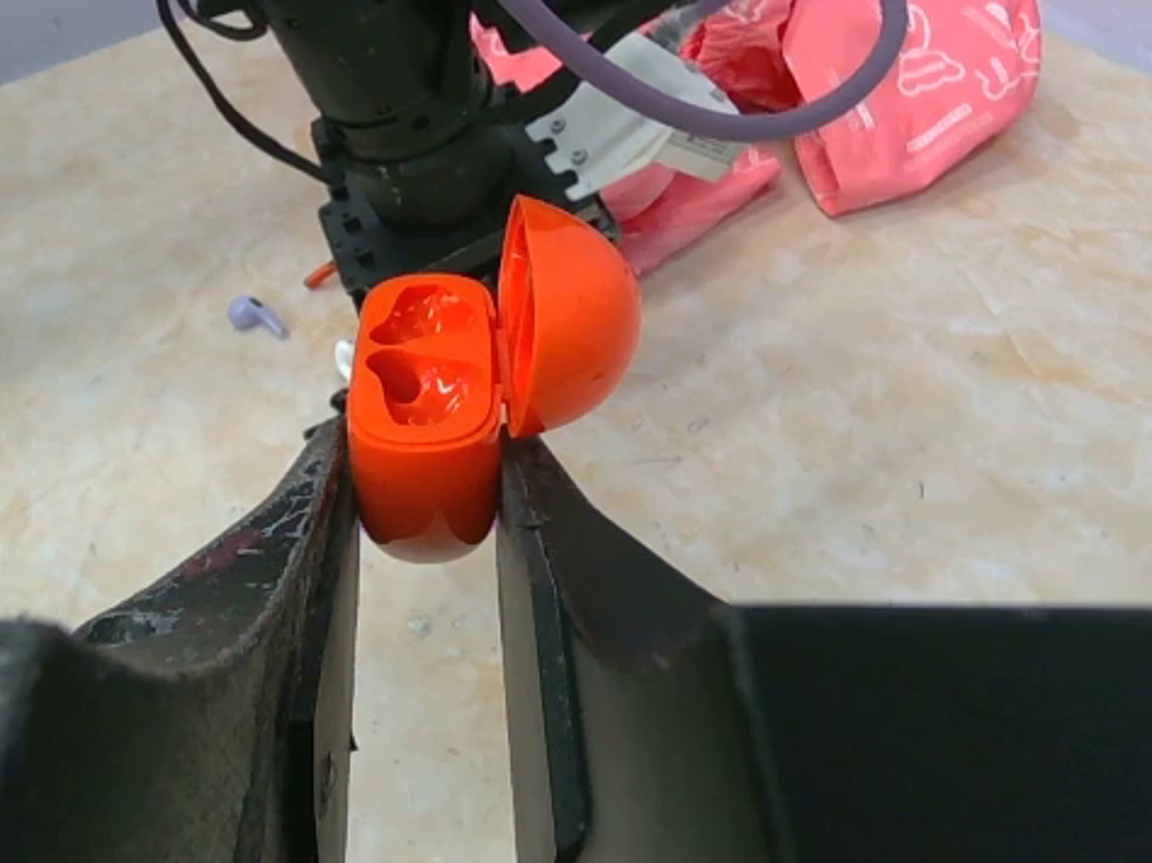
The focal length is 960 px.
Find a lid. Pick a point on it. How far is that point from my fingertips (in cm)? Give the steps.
Where the fingertips would meet: pixel (442, 443), depth ≈ 14.9 cm
Lid: pixel (567, 283), depth ≈ 12.0 cm
Forward = object depth - fingertip depth = 12.0 - 14.9 = -2.9 cm
Right of the fingertips ≈ 1.6 cm
Down from the fingertips ≈ -2.4 cm
Total distance = √(forward² + right² + down²) = √((-2.9)² + 1.6² + (-2.4)²) = 4.1 cm
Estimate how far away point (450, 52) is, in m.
0.286
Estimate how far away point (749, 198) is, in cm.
49.1
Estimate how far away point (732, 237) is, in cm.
49.0
